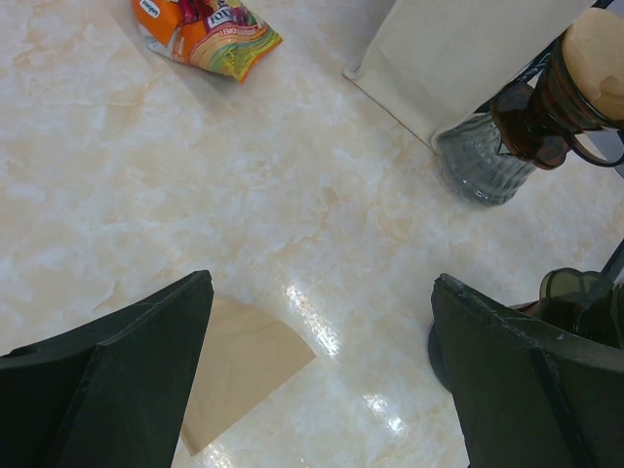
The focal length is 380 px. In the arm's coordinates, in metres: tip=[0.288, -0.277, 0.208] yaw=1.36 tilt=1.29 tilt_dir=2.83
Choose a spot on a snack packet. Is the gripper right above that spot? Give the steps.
Snack packet: at (217, 36)
Where the gripper would land: (251, 340)
Gap right in the image ≈ -0.055 m
Gap up in the image ≈ 0.249 m
Image right, in the arm's axes = (cos(yaw), sin(yaw)) = (cos(1.36), sin(1.36)) = (0.209, 0.978)
Image up, in the arm's axes = (-sin(yaw), cos(yaw)) = (-0.978, 0.209)
Move = gap right × image right + gap up × image up = -0.055 × (0.209, 0.978) + 0.249 × (-0.978, 0.209) = (-0.255, -0.002) m
Goal = tip + move = (0.288, -0.277) + (-0.255, -0.002) = (0.033, -0.279) m
Distance to move = √((-0.255)² + (-0.002)²) = 0.255 m
Lined up (within 0.02 m)? 0.255 ≥ 0.02, so no
